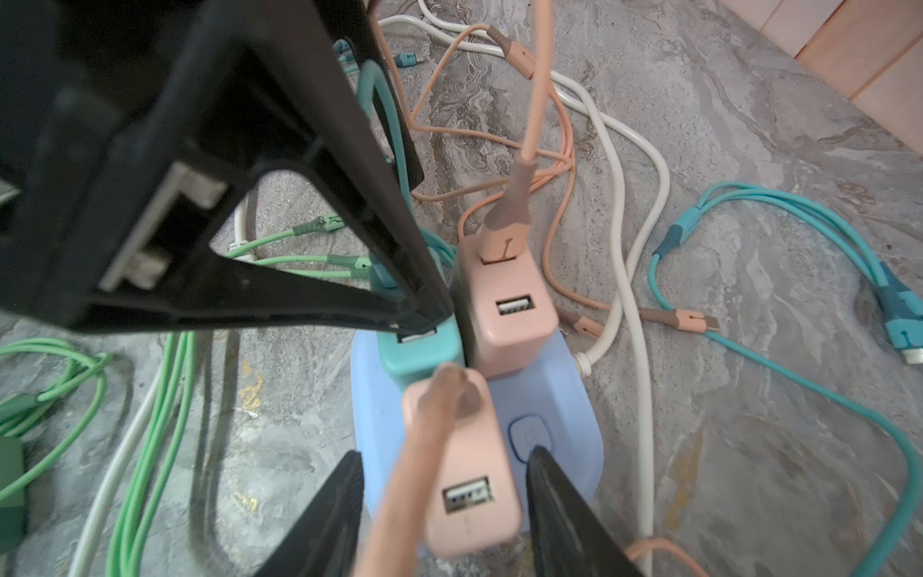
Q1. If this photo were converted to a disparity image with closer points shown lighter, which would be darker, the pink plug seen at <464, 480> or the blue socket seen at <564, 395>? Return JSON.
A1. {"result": "the blue socket"}

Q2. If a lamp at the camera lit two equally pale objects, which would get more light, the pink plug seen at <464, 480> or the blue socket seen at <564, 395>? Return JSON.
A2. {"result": "the pink plug"}

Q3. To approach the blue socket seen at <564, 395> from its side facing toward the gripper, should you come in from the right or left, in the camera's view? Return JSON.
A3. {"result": "left"}

